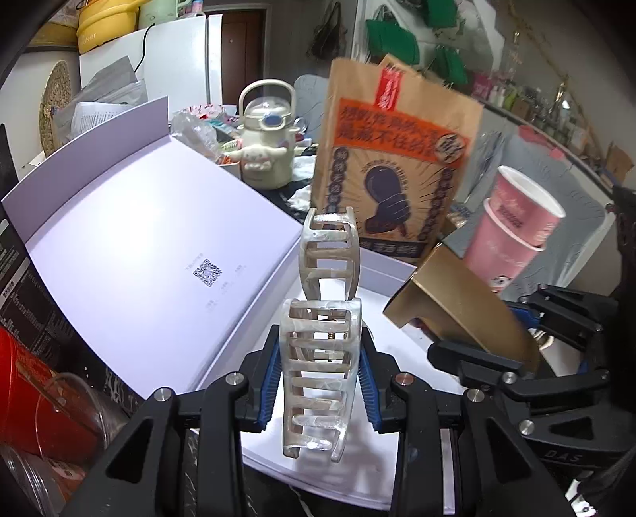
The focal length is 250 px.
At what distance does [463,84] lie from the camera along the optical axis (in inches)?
58.94

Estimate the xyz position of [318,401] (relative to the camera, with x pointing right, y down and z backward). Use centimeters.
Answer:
(0.1, 5.9, -9.9)

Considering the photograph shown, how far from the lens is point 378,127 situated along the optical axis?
18.5 cm

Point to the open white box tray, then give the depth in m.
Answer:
[389, 358], 0.091 m

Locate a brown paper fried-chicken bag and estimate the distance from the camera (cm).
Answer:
[398, 167], 21.4 cm

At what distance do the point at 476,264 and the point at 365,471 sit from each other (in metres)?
0.237

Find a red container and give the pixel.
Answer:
(36, 398)

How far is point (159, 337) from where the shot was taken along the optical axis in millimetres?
145

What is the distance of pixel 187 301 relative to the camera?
168mm

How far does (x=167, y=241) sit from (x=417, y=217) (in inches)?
9.94

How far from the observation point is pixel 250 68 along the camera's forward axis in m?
2.539

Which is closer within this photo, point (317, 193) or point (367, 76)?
point (367, 76)

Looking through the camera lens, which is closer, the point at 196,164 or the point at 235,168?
the point at 196,164

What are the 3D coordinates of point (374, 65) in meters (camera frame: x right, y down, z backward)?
(0.046, -0.163, -0.141)

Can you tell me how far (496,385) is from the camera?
7.9 cm

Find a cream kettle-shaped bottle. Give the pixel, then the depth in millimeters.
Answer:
(266, 139), 336 millimeters

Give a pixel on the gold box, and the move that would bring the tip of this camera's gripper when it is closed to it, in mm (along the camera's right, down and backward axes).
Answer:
(465, 306), offset (81, -14, 16)

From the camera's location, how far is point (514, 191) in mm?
159

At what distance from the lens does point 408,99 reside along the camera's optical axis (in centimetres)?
16.3

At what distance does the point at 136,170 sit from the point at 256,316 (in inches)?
7.93

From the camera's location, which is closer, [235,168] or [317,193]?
[317,193]

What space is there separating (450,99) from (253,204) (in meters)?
0.223
